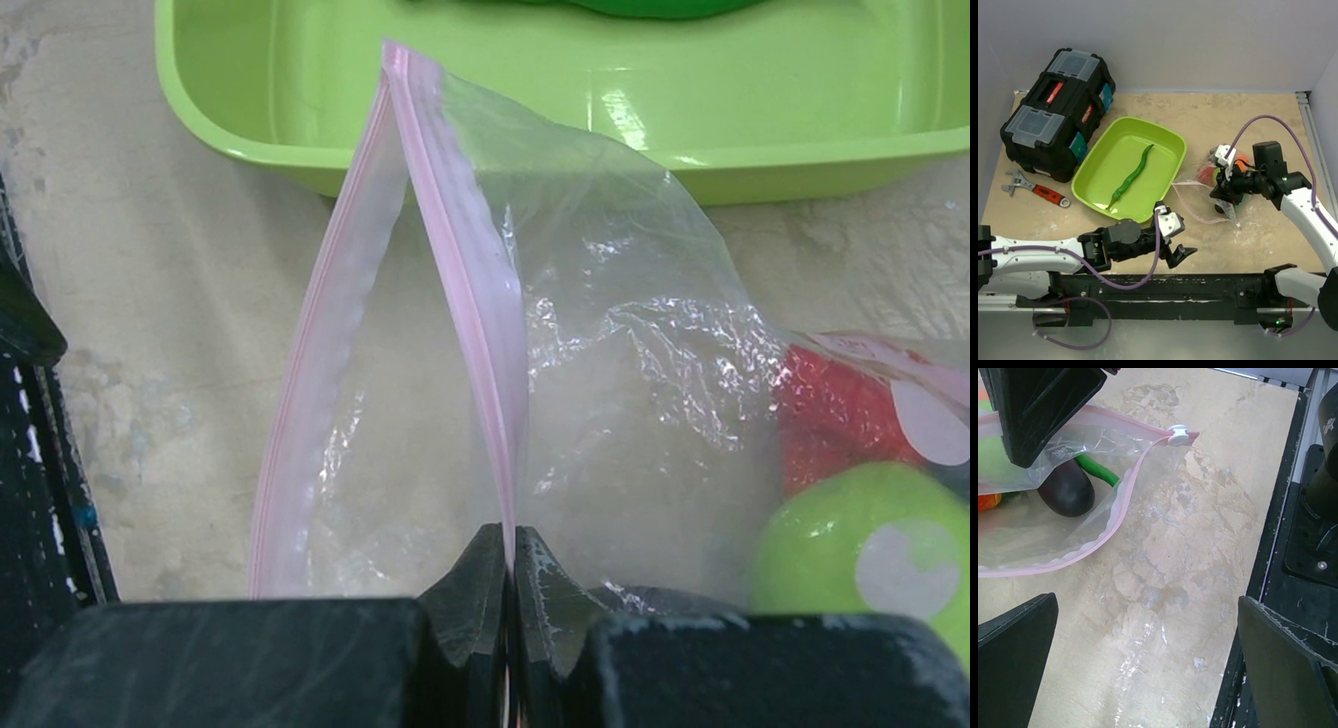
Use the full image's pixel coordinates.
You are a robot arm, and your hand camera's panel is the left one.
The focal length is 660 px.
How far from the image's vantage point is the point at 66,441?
0.321m

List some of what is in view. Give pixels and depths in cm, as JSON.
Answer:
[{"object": "pink zip strip", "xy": [464, 257], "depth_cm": 12.5}]

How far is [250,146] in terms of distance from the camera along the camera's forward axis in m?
0.250

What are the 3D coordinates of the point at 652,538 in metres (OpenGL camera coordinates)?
(0.065, -0.067, -0.249)

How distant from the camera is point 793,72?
311 millimetres

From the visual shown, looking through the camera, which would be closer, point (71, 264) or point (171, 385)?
point (171, 385)

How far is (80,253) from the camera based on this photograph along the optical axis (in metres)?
0.345

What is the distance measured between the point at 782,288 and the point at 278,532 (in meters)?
0.234

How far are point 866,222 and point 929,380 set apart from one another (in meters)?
0.122

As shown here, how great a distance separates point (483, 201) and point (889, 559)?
0.135 meters

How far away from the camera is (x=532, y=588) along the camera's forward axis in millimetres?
99

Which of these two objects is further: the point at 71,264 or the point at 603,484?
the point at 71,264

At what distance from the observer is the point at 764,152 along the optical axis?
223 mm

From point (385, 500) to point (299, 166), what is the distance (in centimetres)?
14.3

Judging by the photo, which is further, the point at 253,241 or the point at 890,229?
the point at 253,241

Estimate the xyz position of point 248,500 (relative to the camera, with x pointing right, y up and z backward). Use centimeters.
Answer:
(-10.7, -6.2, -30.3)

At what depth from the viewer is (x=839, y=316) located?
0.285 meters

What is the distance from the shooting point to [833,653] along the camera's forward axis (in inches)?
1.24
